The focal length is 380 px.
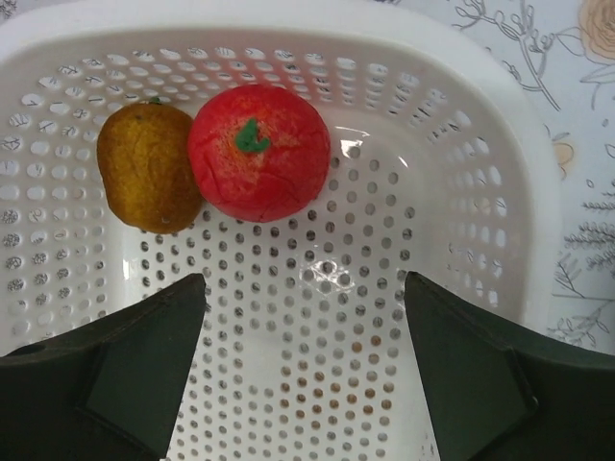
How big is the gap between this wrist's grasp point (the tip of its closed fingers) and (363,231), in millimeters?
73

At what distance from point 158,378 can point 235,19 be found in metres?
0.111

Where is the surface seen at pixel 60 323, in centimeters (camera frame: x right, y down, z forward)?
(-14.0, 5.0, 21.1)

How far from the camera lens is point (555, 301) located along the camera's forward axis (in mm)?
202

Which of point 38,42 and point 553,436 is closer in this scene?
point 553,436

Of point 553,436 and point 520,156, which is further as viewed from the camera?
point 520,156

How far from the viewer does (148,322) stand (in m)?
0.096

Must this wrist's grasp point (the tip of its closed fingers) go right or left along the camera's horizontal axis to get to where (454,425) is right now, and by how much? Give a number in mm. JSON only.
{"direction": "right", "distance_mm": 40}

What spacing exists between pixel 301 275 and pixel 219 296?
5.5 centimetres

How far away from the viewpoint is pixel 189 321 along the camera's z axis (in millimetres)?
129

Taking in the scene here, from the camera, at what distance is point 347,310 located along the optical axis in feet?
0.727

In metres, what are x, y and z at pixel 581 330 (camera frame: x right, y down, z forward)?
(0.149, 0.052, 0.203)

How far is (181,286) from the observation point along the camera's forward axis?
0.415 ft

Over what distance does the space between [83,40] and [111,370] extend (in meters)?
0.120

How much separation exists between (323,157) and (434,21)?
0.220 ft

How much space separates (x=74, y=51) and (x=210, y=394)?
21.0cm

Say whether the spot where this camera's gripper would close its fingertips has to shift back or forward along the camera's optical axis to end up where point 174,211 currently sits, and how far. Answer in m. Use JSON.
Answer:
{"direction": "forward", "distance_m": 0.039}

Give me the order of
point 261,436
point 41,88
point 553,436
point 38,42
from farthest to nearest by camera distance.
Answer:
point 261,436
point 41,88
point 38,42
point 553,436

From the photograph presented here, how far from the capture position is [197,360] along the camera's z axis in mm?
248

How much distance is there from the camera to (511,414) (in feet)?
0.232

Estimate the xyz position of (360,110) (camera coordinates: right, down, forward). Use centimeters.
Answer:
(2.7, -6.2, 19.0)

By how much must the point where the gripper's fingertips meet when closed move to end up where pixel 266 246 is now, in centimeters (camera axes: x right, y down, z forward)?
(-2.3, -1.2, 7.3)

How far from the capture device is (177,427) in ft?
0.871

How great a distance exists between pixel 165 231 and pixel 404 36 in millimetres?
145

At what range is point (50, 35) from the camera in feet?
0.436

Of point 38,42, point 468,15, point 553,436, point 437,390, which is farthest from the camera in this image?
point 468,15

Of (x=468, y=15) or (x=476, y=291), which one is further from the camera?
(x=468, y=15)
